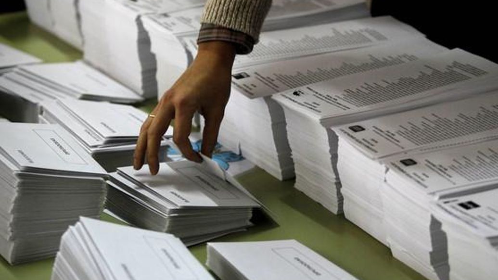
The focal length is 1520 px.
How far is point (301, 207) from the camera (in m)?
1.645
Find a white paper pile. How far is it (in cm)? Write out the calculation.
Position in the image: (370, 104)
Opposite edges: (290, 146), (481, 57)
Apparent size = √((481 - 290)² + (146 - 57)²) = 211 px
Real size ≈ 23.0 cm
Depth = focal length × real size / apparent size = 1520 × 23.0 / 211 = 165.7 cm
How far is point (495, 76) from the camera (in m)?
1.706
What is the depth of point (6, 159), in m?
1.533
